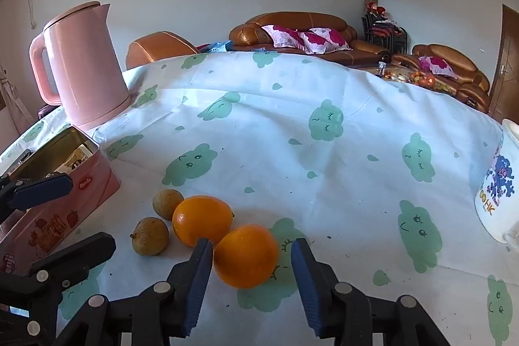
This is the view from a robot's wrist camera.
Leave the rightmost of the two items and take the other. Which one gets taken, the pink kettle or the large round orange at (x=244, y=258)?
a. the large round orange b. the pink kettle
b. the pink kettle
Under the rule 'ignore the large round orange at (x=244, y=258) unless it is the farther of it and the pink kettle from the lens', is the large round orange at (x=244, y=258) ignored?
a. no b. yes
b. yes
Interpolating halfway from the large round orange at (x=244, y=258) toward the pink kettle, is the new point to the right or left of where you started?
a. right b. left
b. left
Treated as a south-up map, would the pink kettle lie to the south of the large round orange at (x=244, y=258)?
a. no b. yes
b. yes
